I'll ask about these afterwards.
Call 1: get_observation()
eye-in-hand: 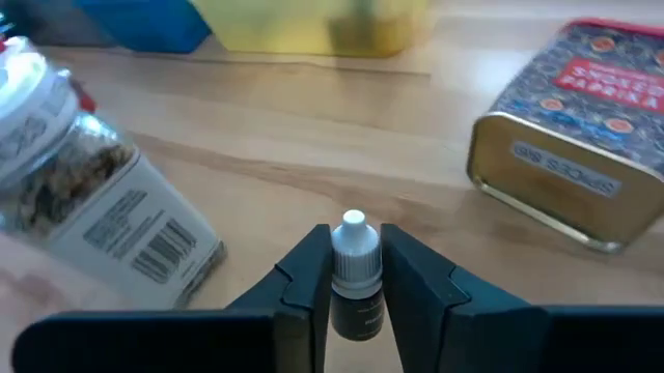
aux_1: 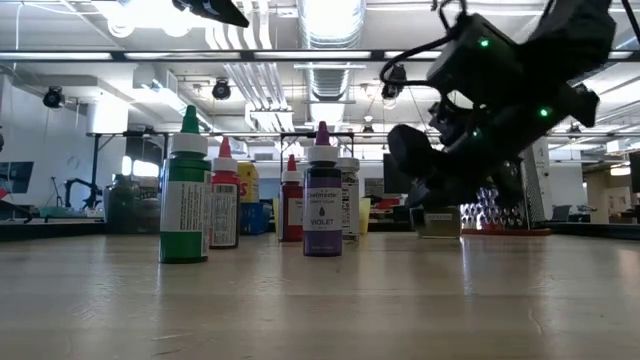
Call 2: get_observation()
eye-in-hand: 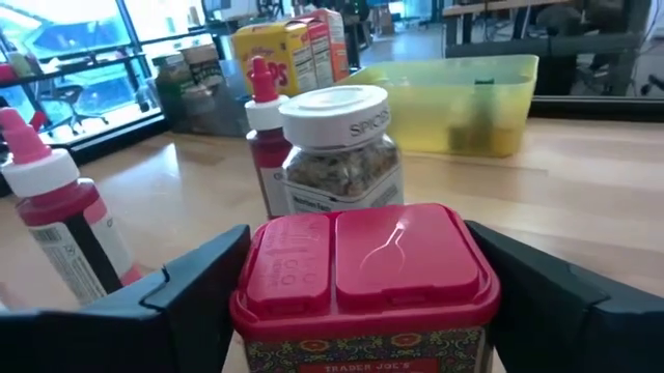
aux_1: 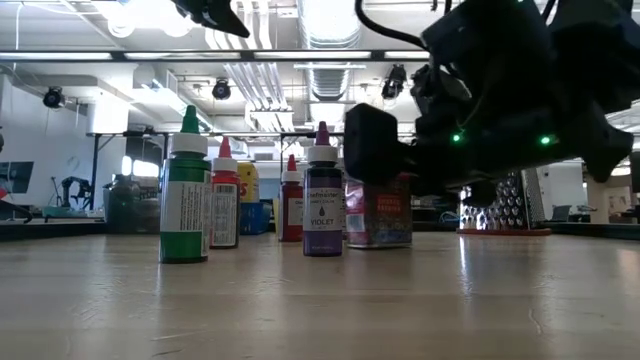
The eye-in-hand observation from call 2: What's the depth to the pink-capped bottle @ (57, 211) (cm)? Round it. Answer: approximately 16cm
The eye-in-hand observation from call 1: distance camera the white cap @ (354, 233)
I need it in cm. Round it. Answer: approximately 9cm
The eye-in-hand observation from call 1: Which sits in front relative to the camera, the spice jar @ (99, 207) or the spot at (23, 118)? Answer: the spot at (23, 118)
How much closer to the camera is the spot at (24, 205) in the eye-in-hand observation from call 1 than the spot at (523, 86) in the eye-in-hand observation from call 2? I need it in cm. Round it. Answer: 18cm
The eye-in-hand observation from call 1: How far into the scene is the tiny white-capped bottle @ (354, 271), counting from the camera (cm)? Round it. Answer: approximately 9cm
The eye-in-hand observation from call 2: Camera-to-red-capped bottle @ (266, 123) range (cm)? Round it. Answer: approximately 20cm
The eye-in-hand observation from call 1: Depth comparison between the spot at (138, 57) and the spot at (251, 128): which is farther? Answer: the spot at (138, 57)
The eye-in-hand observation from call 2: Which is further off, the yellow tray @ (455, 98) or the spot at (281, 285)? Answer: the yellow tray @ (455, 98)
